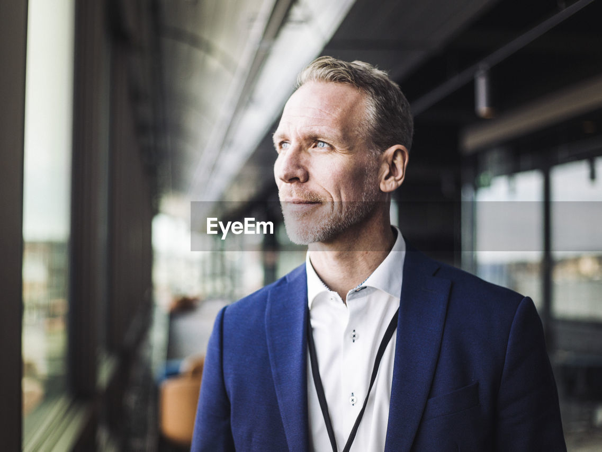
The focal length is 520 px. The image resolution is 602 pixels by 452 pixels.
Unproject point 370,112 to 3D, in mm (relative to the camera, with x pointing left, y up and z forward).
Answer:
(-144, 236, 1091)

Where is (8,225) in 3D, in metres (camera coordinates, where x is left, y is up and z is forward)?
(0.89, 0.00, 1.57)

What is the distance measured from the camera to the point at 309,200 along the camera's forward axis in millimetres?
1067

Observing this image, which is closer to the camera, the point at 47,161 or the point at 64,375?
the point at 47,161

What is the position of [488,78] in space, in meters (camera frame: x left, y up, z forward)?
(-1.19, 0.94, 3.34)

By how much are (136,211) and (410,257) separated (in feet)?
21.4

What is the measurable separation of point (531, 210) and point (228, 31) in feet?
11.0

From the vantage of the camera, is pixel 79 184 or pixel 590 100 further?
pixel 590 100

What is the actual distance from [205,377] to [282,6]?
1.47 metres

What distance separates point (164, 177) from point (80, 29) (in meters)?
1.20

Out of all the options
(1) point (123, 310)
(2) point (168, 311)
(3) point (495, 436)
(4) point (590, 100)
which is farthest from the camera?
(1) point (123, 310)

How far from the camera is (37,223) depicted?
7.87 ft

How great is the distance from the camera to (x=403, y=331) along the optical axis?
111cm

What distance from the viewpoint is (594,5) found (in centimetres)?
115

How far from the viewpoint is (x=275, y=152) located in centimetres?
115

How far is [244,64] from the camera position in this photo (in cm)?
212

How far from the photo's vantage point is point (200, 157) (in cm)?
202

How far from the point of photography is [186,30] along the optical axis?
12.6ft

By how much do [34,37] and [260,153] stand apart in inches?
62.7

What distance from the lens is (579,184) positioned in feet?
15.4

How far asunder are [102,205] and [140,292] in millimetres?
4512

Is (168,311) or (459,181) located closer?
(168,311)

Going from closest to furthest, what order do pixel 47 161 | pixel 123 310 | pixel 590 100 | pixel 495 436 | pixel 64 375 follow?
pixel 495 436, pixel 47 161, pixel 64 375, pixel 590 100, pixel 123 310
